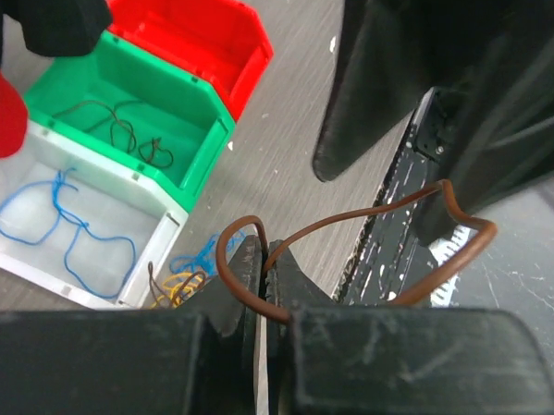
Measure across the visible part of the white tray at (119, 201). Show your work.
Actual size ≈ 12.1 cm
Edge pixels: (25, 278), (85, 148)
Size in pixels = √((85 - 25)² + (278 - 148)²) = 143 px
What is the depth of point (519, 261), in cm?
54.1
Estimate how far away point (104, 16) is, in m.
0.291
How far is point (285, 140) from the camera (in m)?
0.509
